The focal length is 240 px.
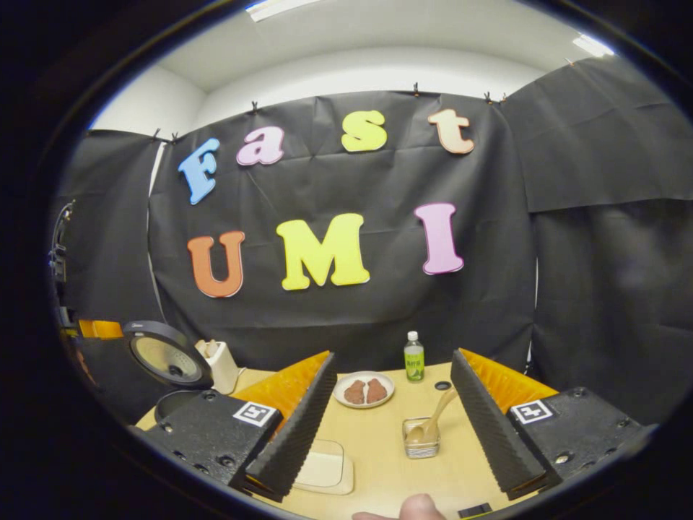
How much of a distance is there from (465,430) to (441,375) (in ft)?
0.968

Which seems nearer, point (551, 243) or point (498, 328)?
point (551, 243)

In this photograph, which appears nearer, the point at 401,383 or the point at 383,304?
the point at 401,383

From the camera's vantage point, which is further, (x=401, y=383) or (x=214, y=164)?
(x=214, y=164)

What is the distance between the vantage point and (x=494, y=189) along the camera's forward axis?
2.807 feet

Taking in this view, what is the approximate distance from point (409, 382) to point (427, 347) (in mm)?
263

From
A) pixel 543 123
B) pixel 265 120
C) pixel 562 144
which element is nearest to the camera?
pixel 562 144

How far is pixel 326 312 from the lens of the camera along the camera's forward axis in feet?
3.011

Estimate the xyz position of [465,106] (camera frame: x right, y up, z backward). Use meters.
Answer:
(0.593, 0.977, -0.872)

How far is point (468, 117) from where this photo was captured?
0.870 m

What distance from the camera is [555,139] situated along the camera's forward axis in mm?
524

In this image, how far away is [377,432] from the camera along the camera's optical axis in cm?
44.2

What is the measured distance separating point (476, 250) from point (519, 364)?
28.66 inches

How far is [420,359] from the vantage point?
2.103ft

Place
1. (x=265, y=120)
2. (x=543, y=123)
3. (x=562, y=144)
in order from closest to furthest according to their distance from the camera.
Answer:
(x=562, y=144), (x=543, y=123), (x=265, y=120)

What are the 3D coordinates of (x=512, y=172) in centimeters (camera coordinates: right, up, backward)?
(77.5, 49.7, -82.4)

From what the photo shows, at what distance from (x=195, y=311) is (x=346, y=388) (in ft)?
2.629

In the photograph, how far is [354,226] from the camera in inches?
36.76

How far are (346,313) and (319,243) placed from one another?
338 mm

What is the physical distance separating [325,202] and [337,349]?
2.283 feet

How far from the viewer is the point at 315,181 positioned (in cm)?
93.2

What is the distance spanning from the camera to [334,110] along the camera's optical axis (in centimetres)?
91.7

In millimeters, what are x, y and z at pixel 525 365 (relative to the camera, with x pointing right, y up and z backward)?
(890, -627, -804)
